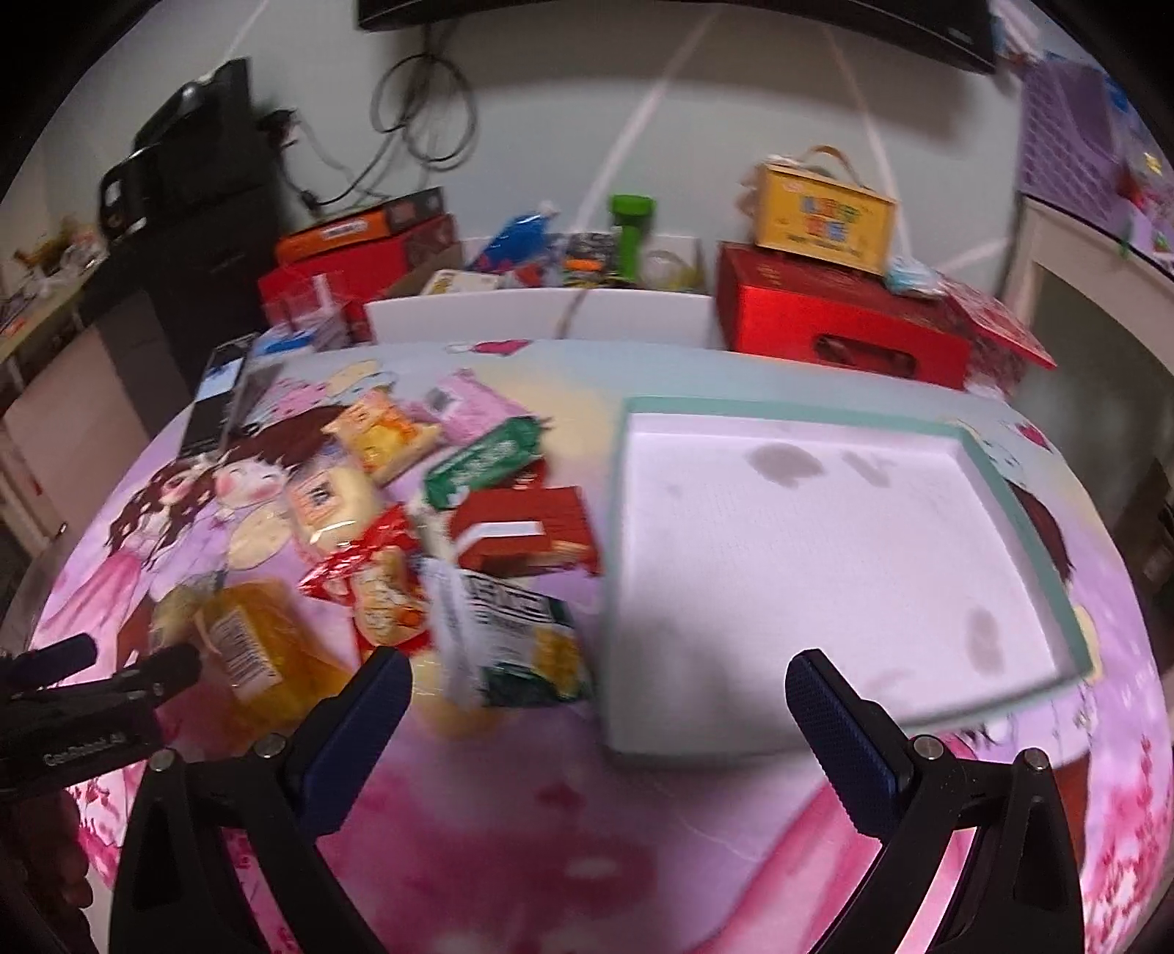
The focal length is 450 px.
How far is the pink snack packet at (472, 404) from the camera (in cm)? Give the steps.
Physical size: about 4.8 cm
Edges: (447, 441), (486, 385)
Size in the image = sqrt((486 - 447)^2 + (441 - 385)^2) = 68 px
Distance from the camera = focal length * physical size / size in the image = 450 * 4.8 / 68 = 31.8 cm
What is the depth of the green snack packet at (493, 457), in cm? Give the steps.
Physical size: about 7.7 cm
Edges: (426, 499), (540, 428)
Size in the image = sqrt((540 - 426)^2 + (499 - 428)^2) = 134 px
Distance from the camera = focal length * physical size / size in the image = 450 * 7.7 / 134 = 25.9 cm
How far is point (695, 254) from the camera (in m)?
0.64
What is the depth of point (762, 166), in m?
0.45
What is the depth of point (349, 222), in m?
0.49
